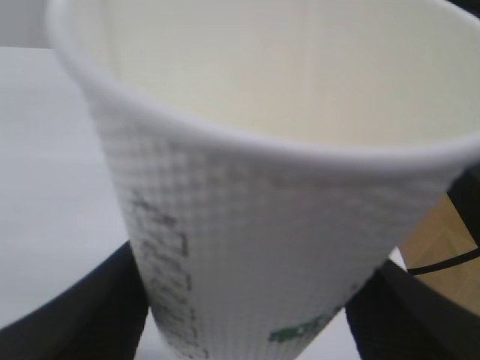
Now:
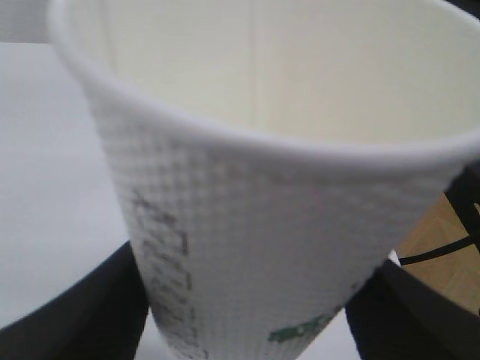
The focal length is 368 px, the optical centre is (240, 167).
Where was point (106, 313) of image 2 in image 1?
on the gripper
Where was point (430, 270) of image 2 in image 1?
[437, 281]
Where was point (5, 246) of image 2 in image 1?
[16, 246]
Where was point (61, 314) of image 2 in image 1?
on the gripper
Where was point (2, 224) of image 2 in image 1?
[13, 225]
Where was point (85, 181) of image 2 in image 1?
[96, 184]
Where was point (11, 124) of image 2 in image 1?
[24, 126]
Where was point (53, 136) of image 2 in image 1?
[65, 138]
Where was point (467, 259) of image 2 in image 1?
[474, 272]
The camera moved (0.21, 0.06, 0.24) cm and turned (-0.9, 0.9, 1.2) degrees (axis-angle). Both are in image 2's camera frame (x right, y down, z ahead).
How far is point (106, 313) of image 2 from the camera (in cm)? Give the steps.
Match in image 1: it moves with the camera, so can't triangulate
Depth ≈ 8.6 cm
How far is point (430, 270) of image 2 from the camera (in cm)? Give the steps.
Match in image 1: (437, 281)
Lens distortion: small
Corrected for the turn = (437, 281) rotated by (0.9, -0.9, -1.2) degrees = (431, 270)
Shift in x = 431 - 430 = 1 px, too small to triangulate
Depth ≈ 97.4 cm
